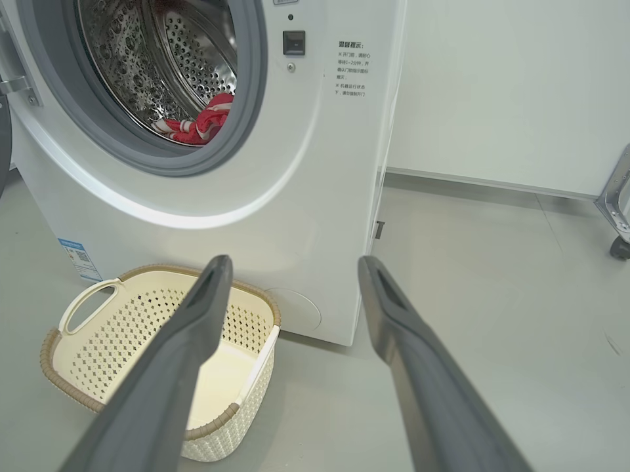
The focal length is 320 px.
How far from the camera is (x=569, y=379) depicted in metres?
0.555

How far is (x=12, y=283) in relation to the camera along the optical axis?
67.2 centimetres

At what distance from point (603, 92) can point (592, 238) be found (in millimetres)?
365

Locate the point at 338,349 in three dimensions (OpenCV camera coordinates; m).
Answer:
(0.043, 0.212, 0.588)

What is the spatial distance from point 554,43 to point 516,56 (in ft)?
0.257

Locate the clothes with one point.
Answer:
[203,121]

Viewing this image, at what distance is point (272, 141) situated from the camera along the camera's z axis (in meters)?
0.395

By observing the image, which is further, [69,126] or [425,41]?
[425,41]

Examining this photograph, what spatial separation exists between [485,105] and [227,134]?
30.18 inches

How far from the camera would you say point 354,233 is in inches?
16.67

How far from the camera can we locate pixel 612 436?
474 mm

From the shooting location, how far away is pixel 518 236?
911mm

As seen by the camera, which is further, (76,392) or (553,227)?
(553,227)

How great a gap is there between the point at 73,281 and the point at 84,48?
506 mm

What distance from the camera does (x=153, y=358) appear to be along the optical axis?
6.6 cm

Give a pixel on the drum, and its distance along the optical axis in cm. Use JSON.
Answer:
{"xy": [170, 52], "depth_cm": 74.3}

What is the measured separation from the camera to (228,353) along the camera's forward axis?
55.6 cm

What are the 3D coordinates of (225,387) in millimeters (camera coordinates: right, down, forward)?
(-150, 255, 505)

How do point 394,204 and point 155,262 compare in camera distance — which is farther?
point 394,204
